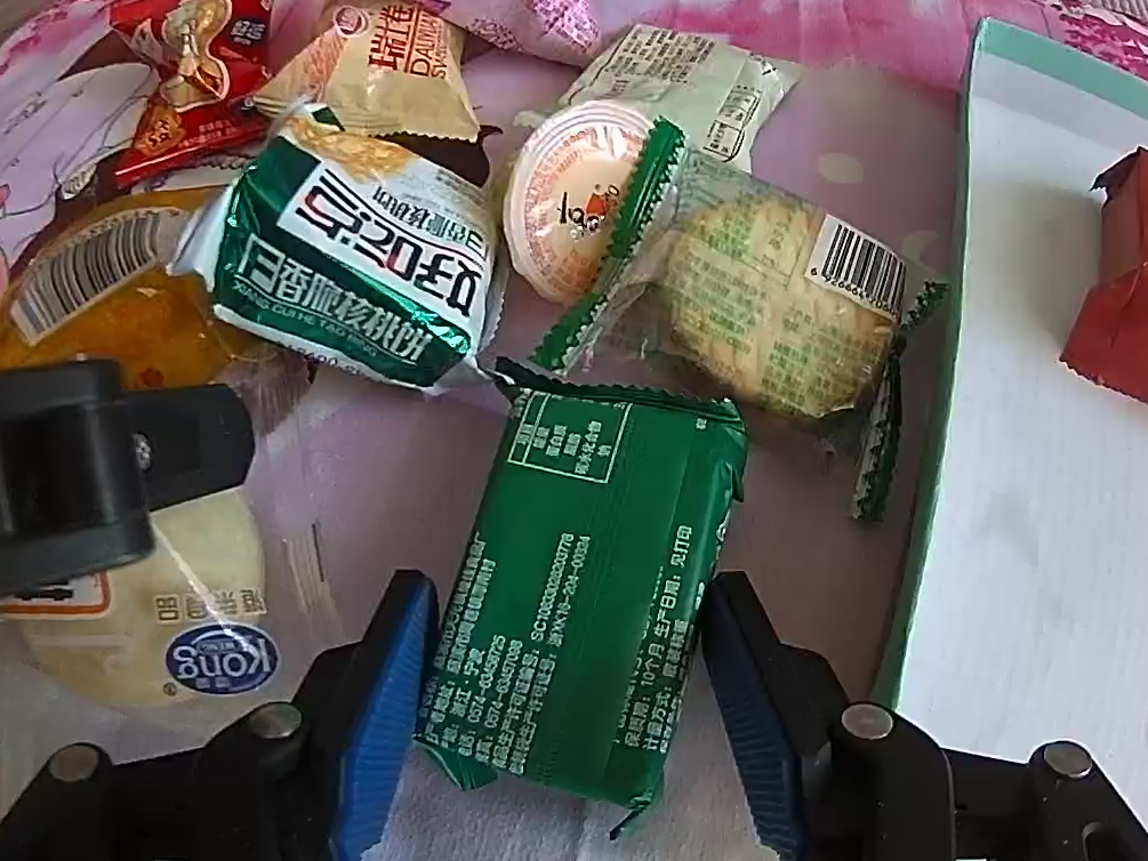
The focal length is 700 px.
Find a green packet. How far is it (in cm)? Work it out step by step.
Pixel: (592, 592)
Edges: (461, 563), (695, 619)
Apparent span = √((695 − 461)² + (619 − 563)²) = 241 px
Actual span ≈ 3.9 cm
Depth = focal length × actual span ÷ apparent span = 700 × 3.9 ÷ 241 = 11.3 cm
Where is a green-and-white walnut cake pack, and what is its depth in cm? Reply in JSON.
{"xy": [356, 273], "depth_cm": 11.9}
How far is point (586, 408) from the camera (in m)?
0.123
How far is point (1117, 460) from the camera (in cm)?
12.7
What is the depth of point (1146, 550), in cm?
11.5
